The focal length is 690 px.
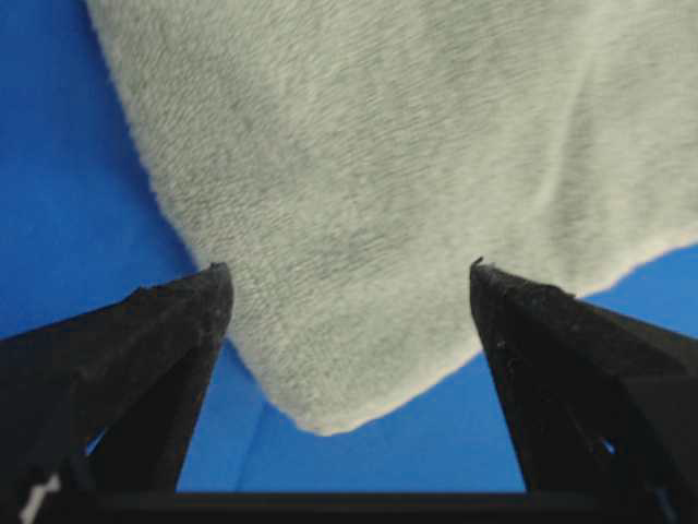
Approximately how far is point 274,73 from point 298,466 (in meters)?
0.139

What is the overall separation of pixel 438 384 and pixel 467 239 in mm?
69

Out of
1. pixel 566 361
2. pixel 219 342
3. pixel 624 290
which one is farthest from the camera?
pixel 624 290

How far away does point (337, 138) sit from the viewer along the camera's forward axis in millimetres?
178

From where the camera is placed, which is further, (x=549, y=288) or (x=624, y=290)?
(x=624, y=290)

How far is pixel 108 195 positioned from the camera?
180mm

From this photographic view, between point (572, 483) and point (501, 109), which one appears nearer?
point (572, 483)

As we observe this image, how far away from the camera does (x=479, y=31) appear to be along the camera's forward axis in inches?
7.12

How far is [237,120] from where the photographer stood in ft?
0.556

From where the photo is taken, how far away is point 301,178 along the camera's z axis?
17.7cm

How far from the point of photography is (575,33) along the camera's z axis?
0.188m

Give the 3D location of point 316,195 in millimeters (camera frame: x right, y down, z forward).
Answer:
(-5, -16, 180)

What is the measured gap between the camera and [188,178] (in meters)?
0.170

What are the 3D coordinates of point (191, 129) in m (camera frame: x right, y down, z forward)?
(-0.035, -0.031, 0.167)

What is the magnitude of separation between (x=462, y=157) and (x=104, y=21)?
0.097m

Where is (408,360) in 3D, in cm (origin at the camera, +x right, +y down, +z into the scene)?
(2.1, 3.0, 20.1)

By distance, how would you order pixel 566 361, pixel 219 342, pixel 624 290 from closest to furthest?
1. pixel 566 361
2. pixel 219 342
3. pixel 624 290

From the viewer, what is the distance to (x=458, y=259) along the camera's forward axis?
199 millimetres

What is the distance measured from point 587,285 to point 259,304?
0.107m

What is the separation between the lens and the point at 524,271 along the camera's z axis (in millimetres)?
211

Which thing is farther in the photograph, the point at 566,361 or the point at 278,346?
the point at 278,346

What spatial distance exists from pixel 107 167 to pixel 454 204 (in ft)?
0.305

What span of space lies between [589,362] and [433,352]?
10.3cm
